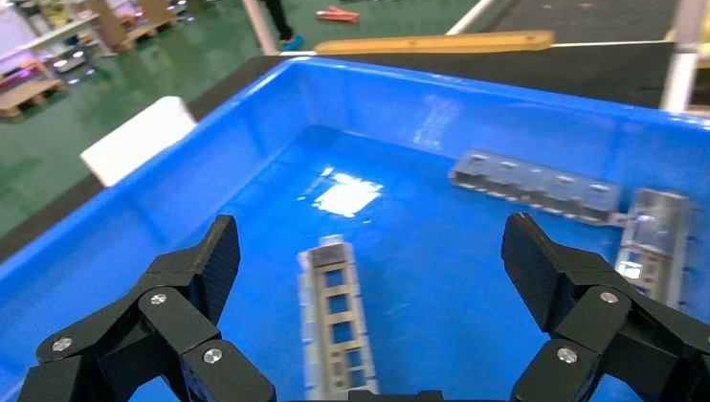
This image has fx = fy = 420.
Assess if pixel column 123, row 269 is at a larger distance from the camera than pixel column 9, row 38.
No.

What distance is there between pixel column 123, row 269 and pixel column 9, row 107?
5.842 metres.

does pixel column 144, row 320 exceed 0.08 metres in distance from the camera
Yes.

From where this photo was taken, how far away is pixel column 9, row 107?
4.627 metres.

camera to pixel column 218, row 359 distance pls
0.083 metres.

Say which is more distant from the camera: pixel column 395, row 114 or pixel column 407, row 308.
Pixel column 395, row 114.

